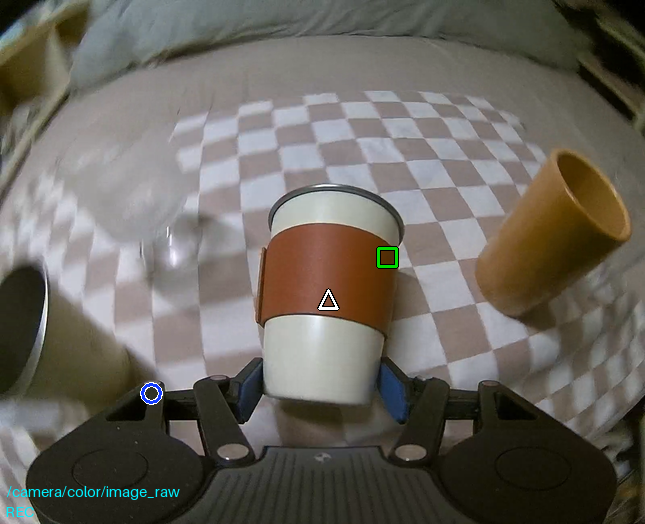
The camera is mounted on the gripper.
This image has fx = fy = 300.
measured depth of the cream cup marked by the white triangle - 12 cm
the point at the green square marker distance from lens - 14 cm
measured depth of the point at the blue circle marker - 8 cm
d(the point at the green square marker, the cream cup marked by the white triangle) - 4 cm
